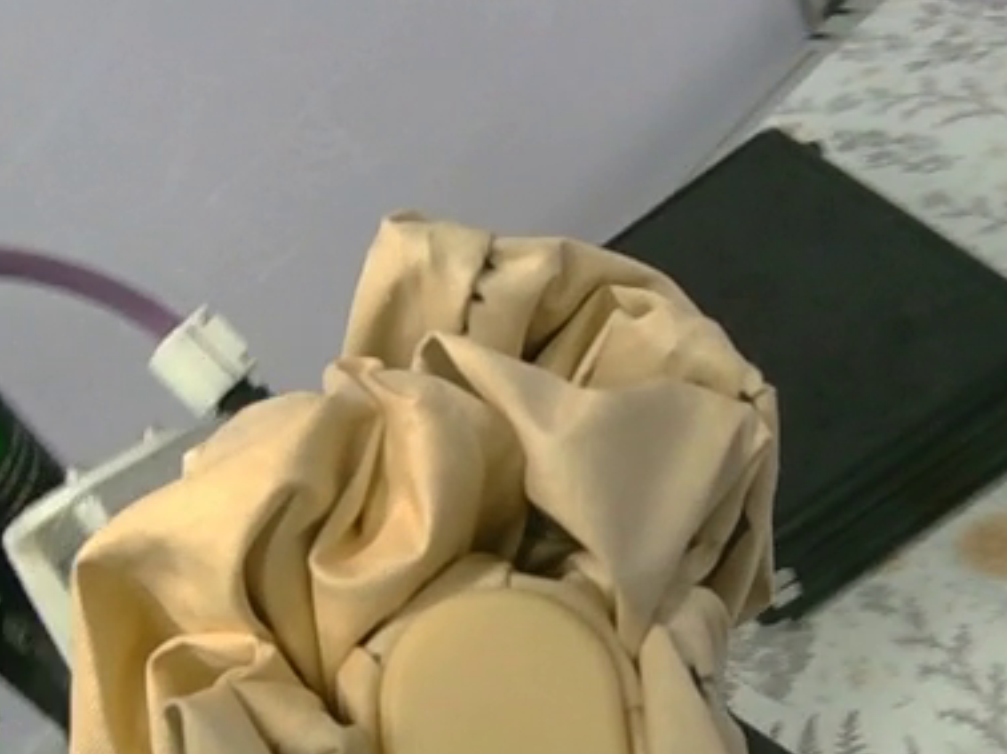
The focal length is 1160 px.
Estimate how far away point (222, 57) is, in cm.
73.1
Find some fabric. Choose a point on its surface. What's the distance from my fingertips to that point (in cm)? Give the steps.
Where the fingertips would meet: at (486, 640), depth ≈ 14.9 cm
Fabric: at (526, 446), depth ≈ 9.4 cm
Ahead = object depth - fingertip depth = 9.4 - 14.9 = -5.5 cm
Right of the fingertips ≈ 0.3 cm
Down from the fingertips ≈ -2.3 cm
Total distance = √(ahead² + right² + down²) = √((-5.5)² + 0.3² + (-2.3)²) = 6.0 cm
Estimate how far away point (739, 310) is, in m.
0.660
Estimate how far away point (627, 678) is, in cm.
8.8
